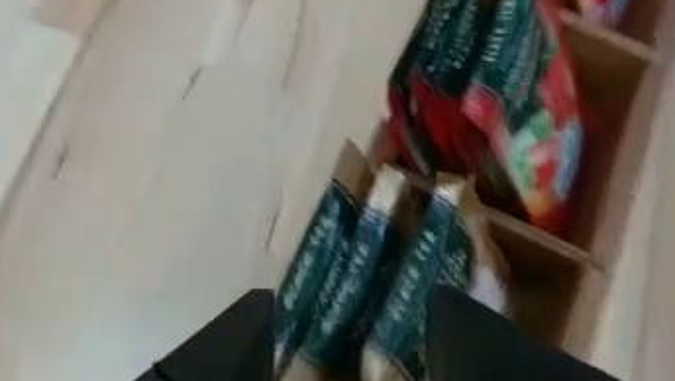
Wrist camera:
camera range to the wooden tray at (587, 250) (m): 0.189
distant one of the point at (623, 177), the point at (258, 344): point at (623, 177)
depth order the point at (305, 177) vs the beige sachets at (381, 311) - farther: point at (305, 177)
the point at (305, 209) distance to camera (m): 0.229
